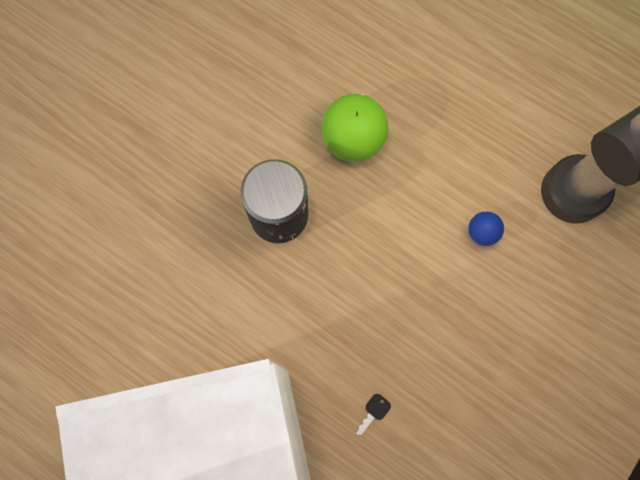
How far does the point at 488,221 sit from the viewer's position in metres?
0.775

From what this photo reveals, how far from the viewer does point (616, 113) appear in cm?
85.3

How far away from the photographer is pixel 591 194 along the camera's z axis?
754 millimetres

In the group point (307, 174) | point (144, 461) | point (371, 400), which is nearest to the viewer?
point (144, 461)

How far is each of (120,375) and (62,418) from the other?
29.1cm

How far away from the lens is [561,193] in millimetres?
792

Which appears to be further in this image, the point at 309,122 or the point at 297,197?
the point at 309,122

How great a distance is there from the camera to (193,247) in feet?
2.653

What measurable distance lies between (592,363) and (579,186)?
0.703 feet

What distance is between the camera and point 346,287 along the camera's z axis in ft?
2.622

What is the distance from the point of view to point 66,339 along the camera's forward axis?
0.783 metres

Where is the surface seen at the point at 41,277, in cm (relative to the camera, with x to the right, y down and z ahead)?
(-34.3, 4.6, 79.9)

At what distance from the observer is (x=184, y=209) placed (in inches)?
32.26

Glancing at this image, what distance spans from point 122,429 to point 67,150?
0.469 meters

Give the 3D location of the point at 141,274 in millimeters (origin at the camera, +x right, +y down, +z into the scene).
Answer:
(-221, 43, 801)

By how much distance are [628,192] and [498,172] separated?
0.549 feet

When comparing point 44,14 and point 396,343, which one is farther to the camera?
point 44,14
